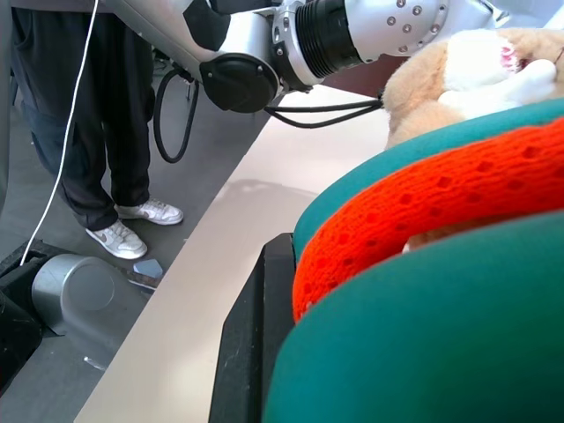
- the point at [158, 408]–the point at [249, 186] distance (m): 0.25
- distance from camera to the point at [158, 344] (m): 0.27
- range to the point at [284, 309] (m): 0.06
